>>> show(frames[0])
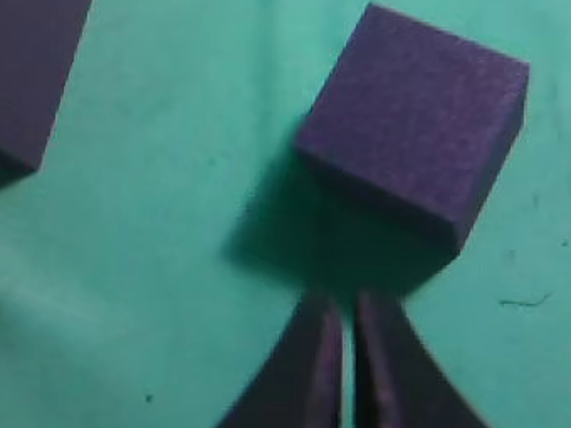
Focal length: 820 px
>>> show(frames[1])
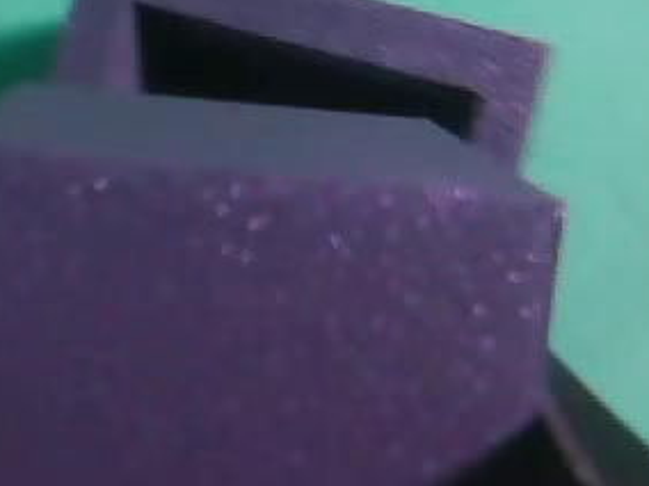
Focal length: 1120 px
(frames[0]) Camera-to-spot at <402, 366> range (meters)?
0.09 m
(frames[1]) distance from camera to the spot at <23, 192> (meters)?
0.09 m
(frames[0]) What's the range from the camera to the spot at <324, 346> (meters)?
0.10 m
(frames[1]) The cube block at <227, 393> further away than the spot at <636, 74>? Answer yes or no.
No
